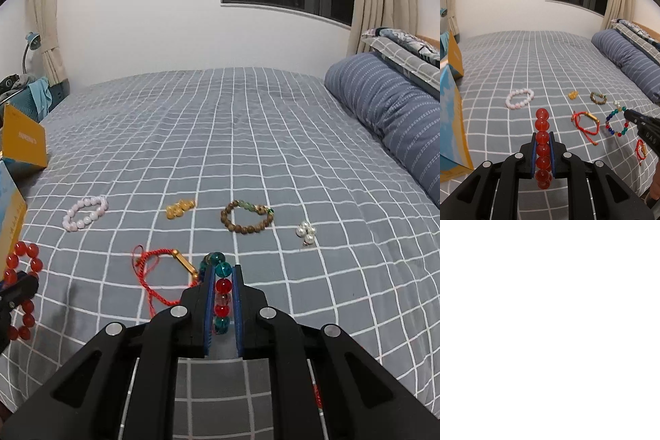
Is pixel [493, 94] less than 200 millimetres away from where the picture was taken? no
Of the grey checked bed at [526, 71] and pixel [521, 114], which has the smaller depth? pixel [521, 114]
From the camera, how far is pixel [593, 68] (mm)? 507 millimetres
